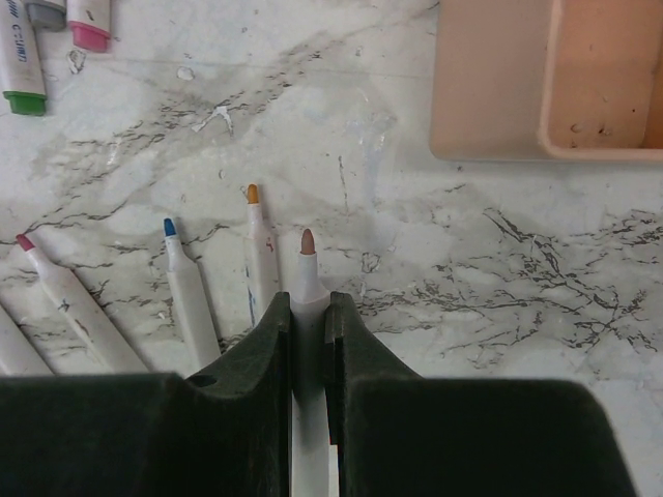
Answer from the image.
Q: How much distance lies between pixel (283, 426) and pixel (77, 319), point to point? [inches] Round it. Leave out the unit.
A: 5
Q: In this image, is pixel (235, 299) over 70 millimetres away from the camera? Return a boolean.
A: true
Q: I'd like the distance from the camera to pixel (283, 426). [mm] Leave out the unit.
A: 89
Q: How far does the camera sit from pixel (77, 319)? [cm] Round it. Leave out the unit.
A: 16
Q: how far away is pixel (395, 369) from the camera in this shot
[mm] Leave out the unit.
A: 81
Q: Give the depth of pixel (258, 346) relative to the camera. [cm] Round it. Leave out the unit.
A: 9
